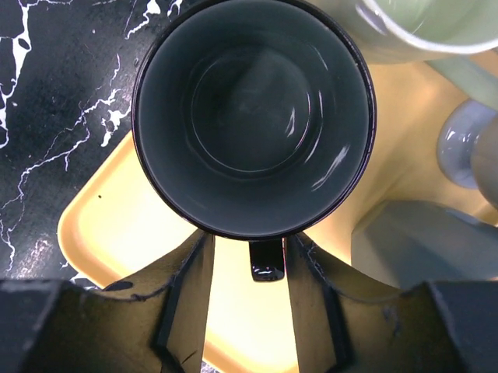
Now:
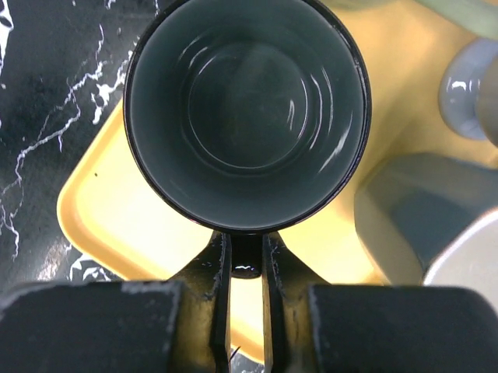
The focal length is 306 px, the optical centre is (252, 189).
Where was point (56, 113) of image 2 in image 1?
[65, 134]
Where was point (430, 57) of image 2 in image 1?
[431, 109]
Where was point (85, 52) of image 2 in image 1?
[100, 78]
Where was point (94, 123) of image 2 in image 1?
[102, 146]
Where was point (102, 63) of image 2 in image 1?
[116, 90]
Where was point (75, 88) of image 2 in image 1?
[86, 112]
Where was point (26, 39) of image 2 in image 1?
[43, 61]
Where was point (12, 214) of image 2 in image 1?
[9, 229]
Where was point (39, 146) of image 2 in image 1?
[44, 164]
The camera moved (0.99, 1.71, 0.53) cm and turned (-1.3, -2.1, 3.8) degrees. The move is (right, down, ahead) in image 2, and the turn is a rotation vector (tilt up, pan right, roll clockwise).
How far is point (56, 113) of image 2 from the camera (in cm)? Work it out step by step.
In image 1: (65, 134)
Lens distortion: small
Corrected for the turn = (65, 134) rotated by (1.3, 2.1, -3.8) degrees = (76, 140)
Shift in y = 140 - 113 = 27 px
Pixels from centre = 140 - 189 = -49 px
Depth = (focal length * move down - pixels from centre * move ahead) / shift = (306 * 1.71 - (-49) * 0.53) / 27 = (523.26 - (-25.97)) / 27 = 549.23 / 27 = 20.3 cm
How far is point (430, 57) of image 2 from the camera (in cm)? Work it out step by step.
In image 1: (431, 109)
Lens distortion: small
Corrected for the turn = (431, 109) rotated by (1.3, 2.1, -3.8) degrees = (442, 87)
Shift in y = 87 - 57 = 30 px
Pixels from centre = 87 - 189 = -102 px
Depth = (focal length * move down - pixels from centre * move ahead) / shift = (306 * 1.71 - (-102) * 0.53) / 30 = (523.26 - (-54.06)) / 30 = 577.32 / 30 = 19.2 cm
